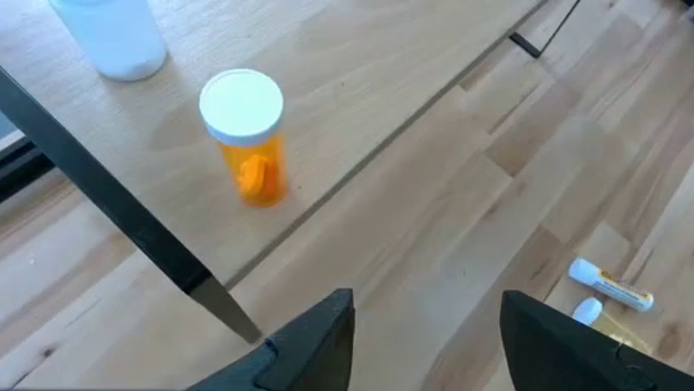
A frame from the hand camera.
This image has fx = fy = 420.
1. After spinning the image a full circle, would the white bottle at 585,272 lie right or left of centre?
Right.
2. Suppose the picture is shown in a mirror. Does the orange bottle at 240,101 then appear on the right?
Yes.
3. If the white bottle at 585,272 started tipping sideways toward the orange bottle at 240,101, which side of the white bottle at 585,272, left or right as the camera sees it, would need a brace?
Left.
